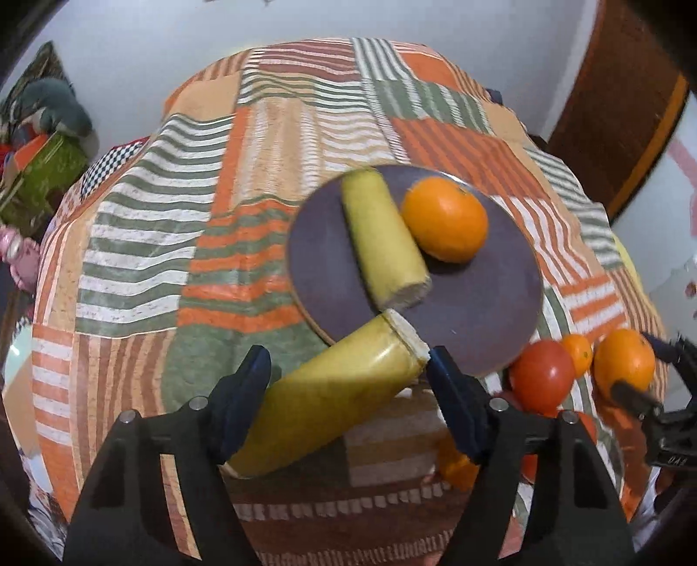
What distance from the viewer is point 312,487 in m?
0.107

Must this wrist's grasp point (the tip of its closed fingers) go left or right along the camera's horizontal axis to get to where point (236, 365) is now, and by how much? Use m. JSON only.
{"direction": "left", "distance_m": 0.067}

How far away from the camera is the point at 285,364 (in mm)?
143

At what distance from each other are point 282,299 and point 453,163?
0.228 m

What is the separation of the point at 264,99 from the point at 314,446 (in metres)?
0.371

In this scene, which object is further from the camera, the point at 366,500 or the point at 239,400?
the point at 366,500

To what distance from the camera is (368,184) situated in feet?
0.616

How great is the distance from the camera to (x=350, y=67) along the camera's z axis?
1.213 feet

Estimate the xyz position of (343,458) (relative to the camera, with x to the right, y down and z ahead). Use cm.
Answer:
(-0.4, 9.2, 11.7)

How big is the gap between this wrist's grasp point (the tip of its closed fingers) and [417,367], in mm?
41

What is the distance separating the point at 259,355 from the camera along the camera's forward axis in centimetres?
10.0

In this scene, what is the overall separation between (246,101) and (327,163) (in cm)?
18.8

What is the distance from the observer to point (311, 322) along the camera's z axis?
14.5cm

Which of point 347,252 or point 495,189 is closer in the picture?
point 347,252

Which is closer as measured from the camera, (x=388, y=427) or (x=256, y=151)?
(x=388, y=427)

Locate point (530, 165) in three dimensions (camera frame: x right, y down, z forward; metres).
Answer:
(0.246, -0.157, 0.279)

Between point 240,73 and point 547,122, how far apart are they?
2.256 metres

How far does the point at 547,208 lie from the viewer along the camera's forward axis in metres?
0.230

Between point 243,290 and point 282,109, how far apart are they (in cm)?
23.6

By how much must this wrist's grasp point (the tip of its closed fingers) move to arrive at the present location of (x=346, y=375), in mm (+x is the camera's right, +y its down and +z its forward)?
(-1, 2, -32)

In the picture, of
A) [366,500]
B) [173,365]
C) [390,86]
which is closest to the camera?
[366,500]

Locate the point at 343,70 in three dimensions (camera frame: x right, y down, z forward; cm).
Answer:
(-1.1, -36.9, 36.3)

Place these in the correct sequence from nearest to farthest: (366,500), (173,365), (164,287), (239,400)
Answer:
(239,400) → (366,500) → (173,365) → (164,287)

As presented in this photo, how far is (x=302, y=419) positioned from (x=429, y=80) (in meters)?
0.531

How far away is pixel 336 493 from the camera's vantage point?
0.106 metres

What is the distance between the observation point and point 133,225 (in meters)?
0.180

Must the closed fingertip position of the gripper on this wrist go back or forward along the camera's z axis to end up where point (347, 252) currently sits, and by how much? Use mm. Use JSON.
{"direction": "forward", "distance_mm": 52}
